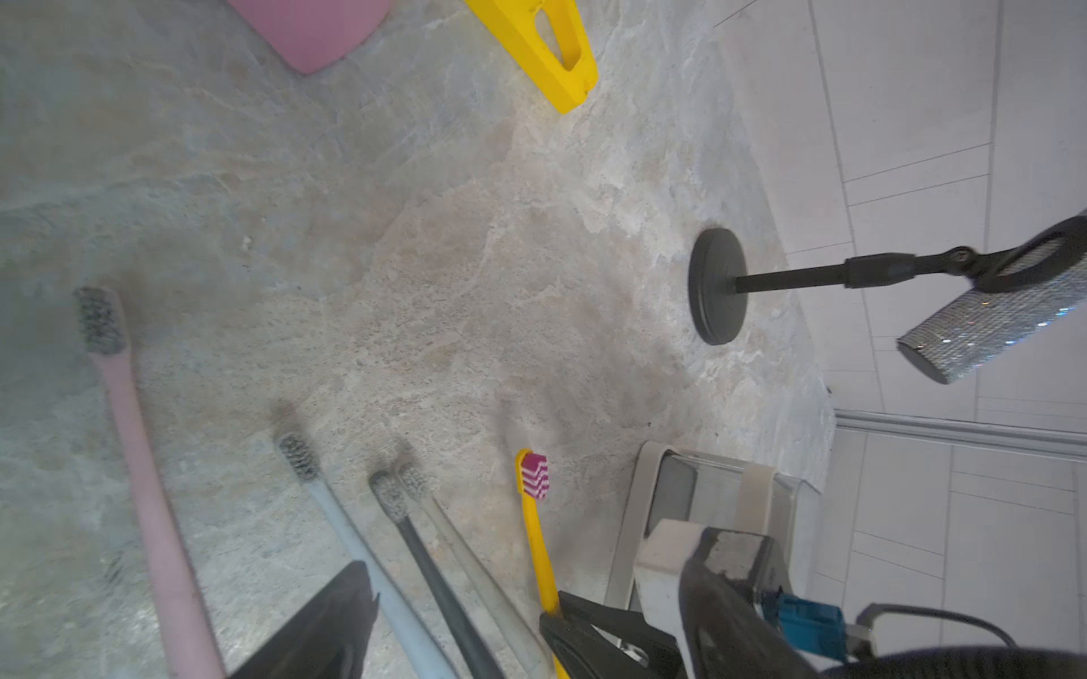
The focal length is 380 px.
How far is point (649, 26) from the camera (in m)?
0.311
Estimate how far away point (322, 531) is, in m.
0.162
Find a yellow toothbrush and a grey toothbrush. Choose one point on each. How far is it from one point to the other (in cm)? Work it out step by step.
Yellow toothbrush: pixel (534, 482), depth ≈ 22.2 cm
Grey toothbrush: pixel (394, 604), depth ≈ 18.1 cm
Offset in the image plane ≈ 7.9 cm
Depth offset = 22.2 - 18.1 = 4.1 cm
Total distance = √(offset in the image plane² + depth offset²) = √(7.9² + 4.1²) = 8.9 cm
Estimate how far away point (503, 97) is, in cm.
21.8
